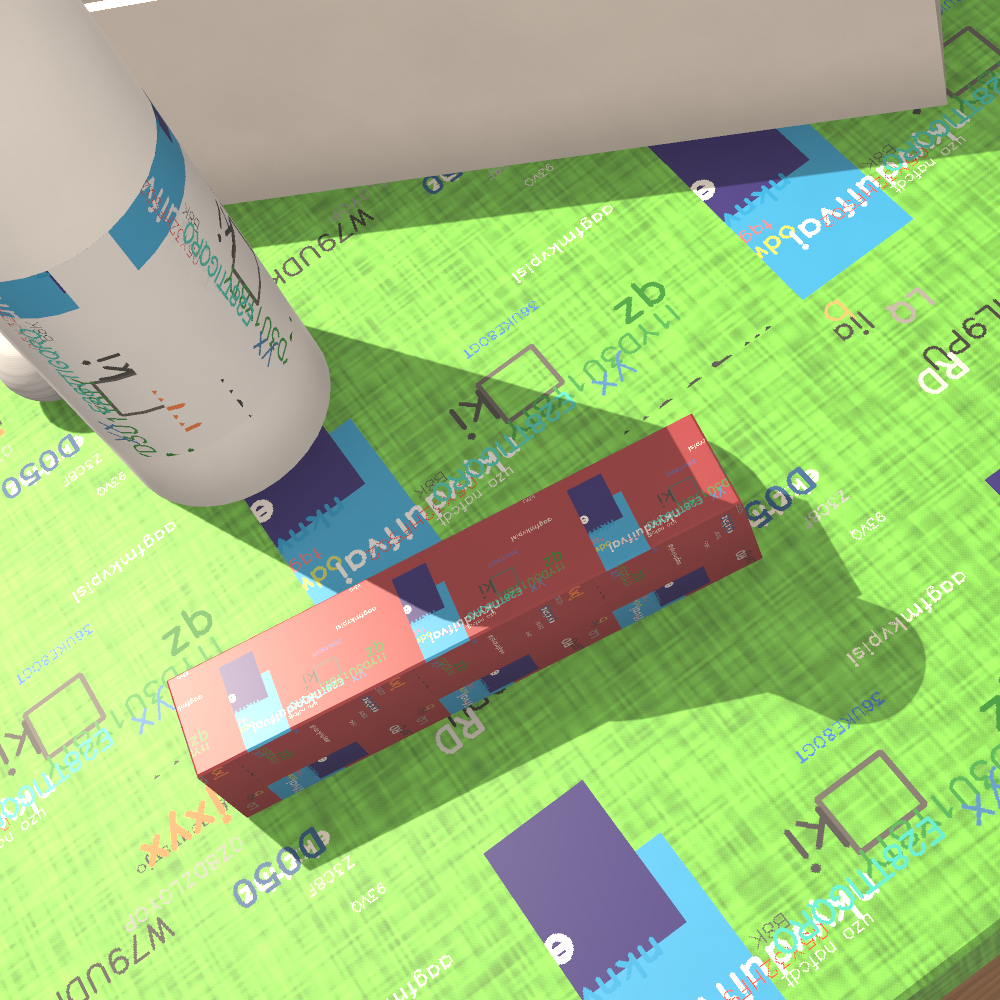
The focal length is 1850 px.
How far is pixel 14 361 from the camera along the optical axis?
0.72 m

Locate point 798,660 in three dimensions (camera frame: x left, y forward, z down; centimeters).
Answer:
(-9.9, 61.4, 5.3)

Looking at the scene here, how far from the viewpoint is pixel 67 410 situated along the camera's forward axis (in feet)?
2.48

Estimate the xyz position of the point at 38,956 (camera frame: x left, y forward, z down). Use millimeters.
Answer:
(160, 643, 159)

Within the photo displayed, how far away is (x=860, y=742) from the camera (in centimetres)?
59.4

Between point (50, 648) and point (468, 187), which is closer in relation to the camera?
point (50, 648)

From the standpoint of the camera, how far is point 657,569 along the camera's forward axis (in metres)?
0.61

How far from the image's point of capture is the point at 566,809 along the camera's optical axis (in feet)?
2.01

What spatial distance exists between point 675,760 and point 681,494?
88 millimetres

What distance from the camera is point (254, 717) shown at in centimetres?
61.3

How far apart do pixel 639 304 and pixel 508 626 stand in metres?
0.16

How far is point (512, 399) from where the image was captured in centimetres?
69.5

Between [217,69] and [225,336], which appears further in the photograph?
[217,69]

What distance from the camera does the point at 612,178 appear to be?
28.76 inches

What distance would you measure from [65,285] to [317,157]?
19.1cm

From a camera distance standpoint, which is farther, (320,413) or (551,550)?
(320,413)

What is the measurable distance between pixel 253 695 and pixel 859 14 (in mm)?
322
